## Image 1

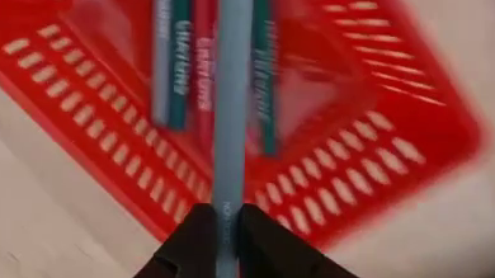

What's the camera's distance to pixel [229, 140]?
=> about 9.4 centimetres
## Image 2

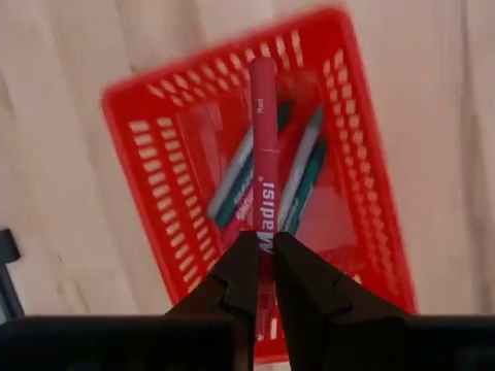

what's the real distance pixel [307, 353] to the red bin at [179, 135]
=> about 15.4 centimetres
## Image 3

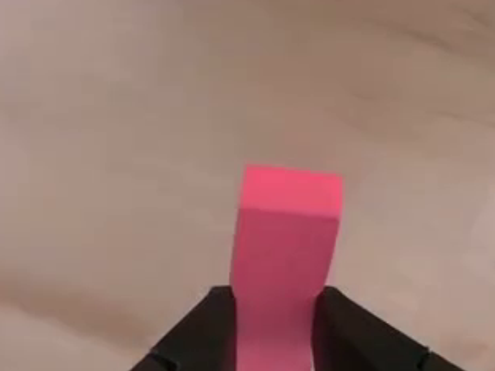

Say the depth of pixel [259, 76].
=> about 13.2 centimetres
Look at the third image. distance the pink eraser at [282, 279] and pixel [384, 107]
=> about 5.6 centimetres
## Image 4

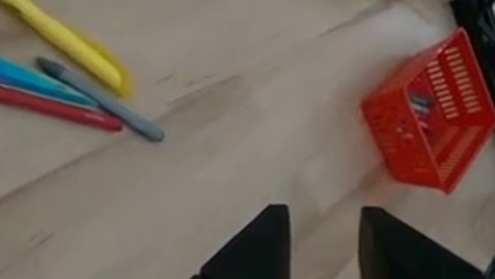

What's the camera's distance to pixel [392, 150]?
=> about 50.5 centimetres
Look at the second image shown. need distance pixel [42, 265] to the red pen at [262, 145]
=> about 22.5 centimetres
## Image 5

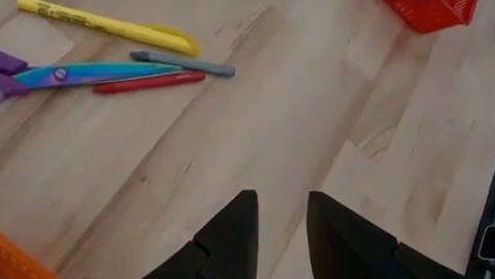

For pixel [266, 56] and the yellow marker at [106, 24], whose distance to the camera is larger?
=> pixel [266, 56]
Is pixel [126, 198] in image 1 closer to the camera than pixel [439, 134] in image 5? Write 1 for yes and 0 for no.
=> 1
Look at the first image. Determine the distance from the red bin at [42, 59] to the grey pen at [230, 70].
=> about 9.9 centimetres
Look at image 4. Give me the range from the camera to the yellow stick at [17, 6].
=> about 30.3 centimetres
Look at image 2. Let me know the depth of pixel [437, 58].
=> about 17.7 centimetres
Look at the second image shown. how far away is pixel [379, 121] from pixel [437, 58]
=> about 4.2 centimetres
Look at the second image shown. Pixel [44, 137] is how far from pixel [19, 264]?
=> about 10.3 centimetres
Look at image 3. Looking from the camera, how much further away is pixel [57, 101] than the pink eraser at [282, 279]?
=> about 3.9 centimetres
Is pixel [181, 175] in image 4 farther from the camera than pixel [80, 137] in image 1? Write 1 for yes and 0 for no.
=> 1
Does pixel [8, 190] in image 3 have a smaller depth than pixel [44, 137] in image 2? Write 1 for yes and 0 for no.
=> 1
